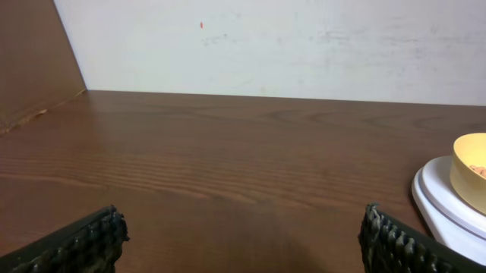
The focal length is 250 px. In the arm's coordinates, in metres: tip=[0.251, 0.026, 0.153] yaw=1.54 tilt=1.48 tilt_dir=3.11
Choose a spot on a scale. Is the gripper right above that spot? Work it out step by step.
Scale: at (456, 222)
Where the gripper would land: below the picture
Gap right in the picture ≈ 0.220 m
Gap up in the picture ≈ 0.110 m
Picture right, in the arm's axes = (cos(yaw), sin(yaw)) = (cos(1.54), sin(1.54)) = (0.031, 1.000)
Picture up, in the arm's axes = (-sin(yaw), cos(yaw)) = (-1.000, 0.031)
Move = gap right · picture right + gap up · picture up = 0.220 · (0.031, 1.000) + 0.110 · (-1.000, 0.031) = (-0.103, 0.223) m
New position = tip + move = (0.251, 0.026) + (-0.103, 0.223) = (0.148, 0.249) m
Length of the move = √((-0.103)² + 0.223²) = 0.246 m
Lined up (within 0.02 m)? 0.246 ≥ 0.02, so no
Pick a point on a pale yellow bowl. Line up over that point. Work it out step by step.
Pale yellow bowl: at (468, 182)
Where the gripper would land: below the picture
Gap right in the picture ≈ 0.232 m
Gap up in the picture ≈ 0.131 m
Picture right, in the arm's axes = (cos(yaw), sin(yaw)) = (cos(1.54), sin(1.54)) = (0.031, 1.000)
Picture up, in the arm's axes = (-sin(yaw), cos(yaw)) = (-1.000, 0.031)
Move = gap right · picture right + gap up · picture up = 0.232 · (0.031, 1.000) + 0.131 · (-1.000, 0.031) = (-0.124, 0.236) m
New position = tip + move = (0.251, 0.026) + (-0.124, 0.236) = (0.127, 0.262) m
Length of the move = √((-0.124)² + 0.236²) = 0.267 m
Lined up before moving (within 0.02 m)? 0.267 ≥ 0.02, so no
